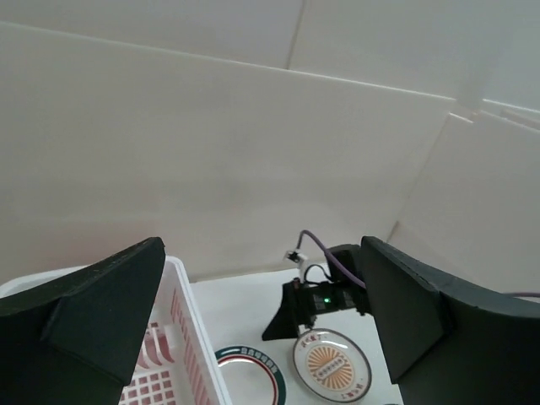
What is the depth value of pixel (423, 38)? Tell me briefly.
The range from the camera to pixel (423, 38) is 0.741 m.
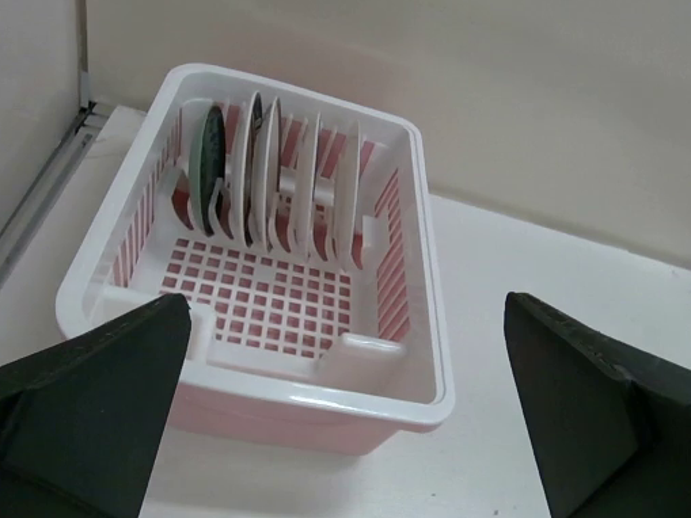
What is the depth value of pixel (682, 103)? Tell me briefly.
The range from the camera to pixel (682, 103) is 0.730 m.
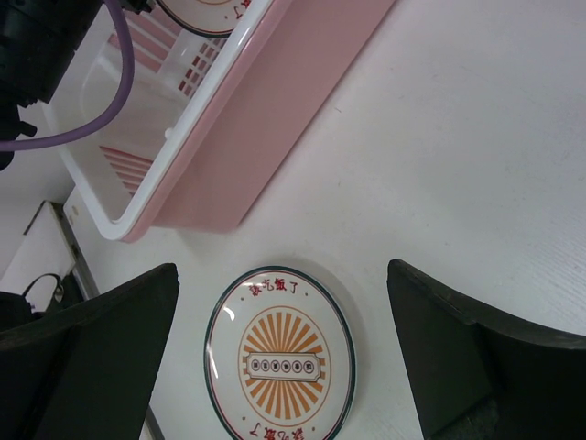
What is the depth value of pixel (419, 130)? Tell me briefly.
The range from the camera to pixel (419, 130) is 0.328 m.
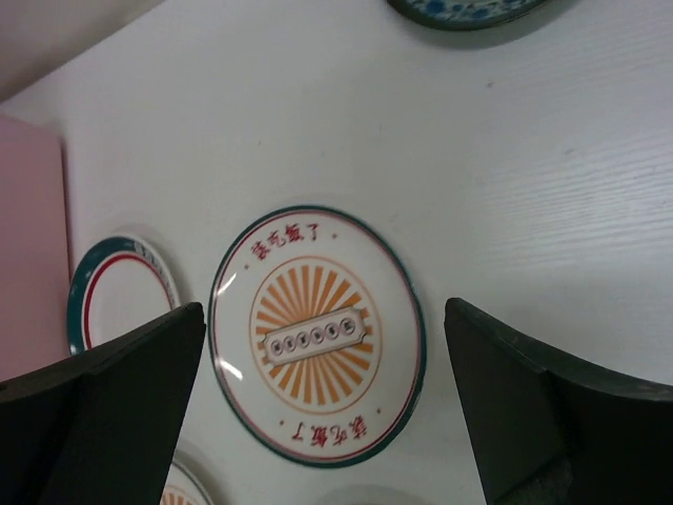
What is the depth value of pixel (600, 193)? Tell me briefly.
The range from the camera to pixel (600, 193) is 0.216 m.
